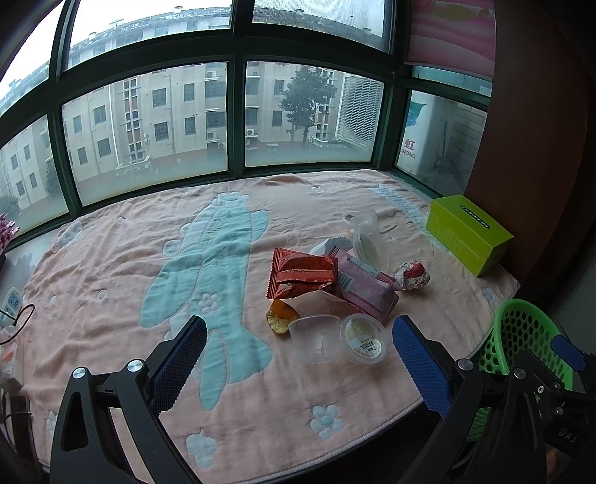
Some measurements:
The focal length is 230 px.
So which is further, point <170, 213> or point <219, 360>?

point <170, 213>

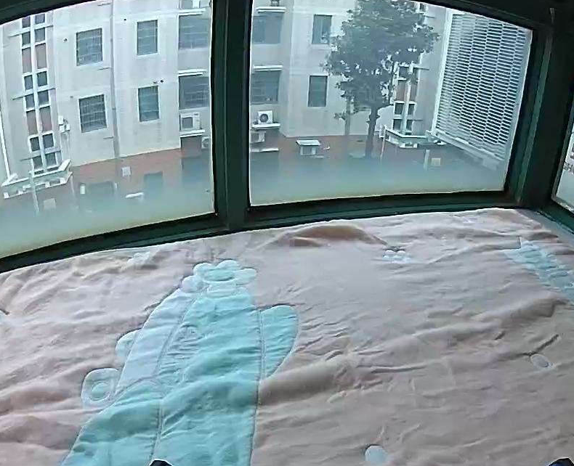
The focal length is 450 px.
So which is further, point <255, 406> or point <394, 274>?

point <394, 274>

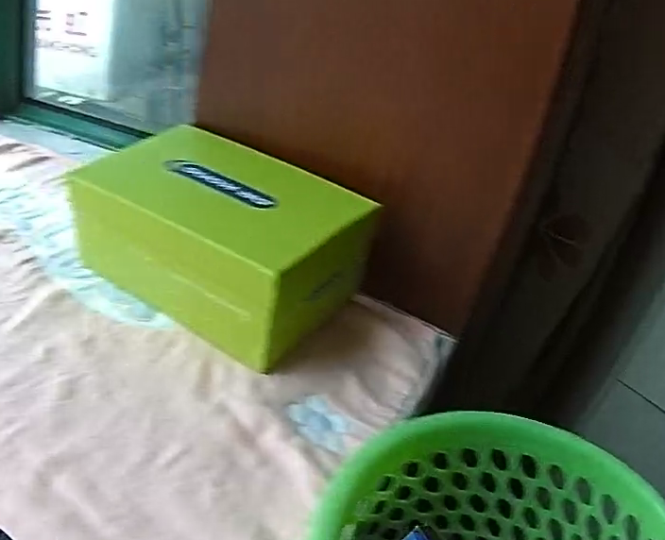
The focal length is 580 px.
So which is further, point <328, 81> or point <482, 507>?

point <328, 81>

